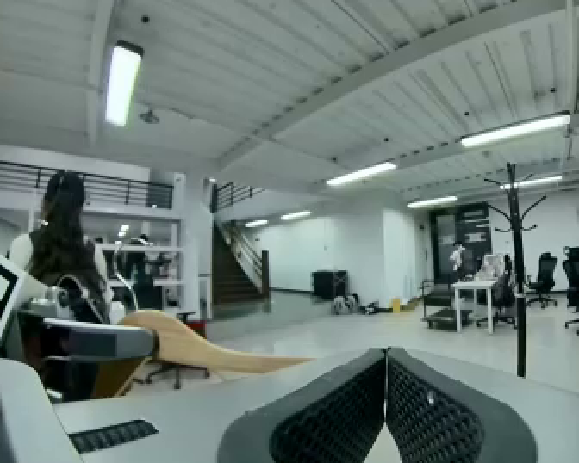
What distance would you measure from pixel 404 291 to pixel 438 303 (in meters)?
1.953

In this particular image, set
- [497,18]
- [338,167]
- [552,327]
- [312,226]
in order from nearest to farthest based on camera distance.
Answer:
[497,18], [552,327], [338,167], [312,226]

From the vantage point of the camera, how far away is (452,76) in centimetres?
186.6

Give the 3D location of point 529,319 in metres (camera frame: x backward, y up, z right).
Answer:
(-2.963, -1.572, 3.858)

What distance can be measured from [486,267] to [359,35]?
157.97 inches

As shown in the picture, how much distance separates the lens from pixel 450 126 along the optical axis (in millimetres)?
2712

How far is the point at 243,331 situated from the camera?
4882mm

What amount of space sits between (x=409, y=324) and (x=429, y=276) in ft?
6.802

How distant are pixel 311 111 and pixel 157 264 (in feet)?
9.996

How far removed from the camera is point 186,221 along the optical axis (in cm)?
409.3

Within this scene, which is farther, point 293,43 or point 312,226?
point 312,226

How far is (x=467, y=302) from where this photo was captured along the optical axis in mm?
3788

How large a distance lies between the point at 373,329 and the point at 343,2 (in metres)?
4.418

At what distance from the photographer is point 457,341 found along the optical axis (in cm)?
290.0

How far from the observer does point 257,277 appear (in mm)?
6630

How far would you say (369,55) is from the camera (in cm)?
186.4

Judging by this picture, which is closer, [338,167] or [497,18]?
[497,18]

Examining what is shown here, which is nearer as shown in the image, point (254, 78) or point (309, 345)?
point (254, 78)

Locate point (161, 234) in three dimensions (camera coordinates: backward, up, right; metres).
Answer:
(-4.742, -0.063, -2.279)

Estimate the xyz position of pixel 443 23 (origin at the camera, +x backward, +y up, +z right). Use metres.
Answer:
(-1.335, 1.548, 0.983)

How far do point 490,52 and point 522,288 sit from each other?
193.4 cm

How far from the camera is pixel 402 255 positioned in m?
5.508

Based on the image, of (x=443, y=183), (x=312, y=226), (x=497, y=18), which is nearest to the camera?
(x=497, y=18)
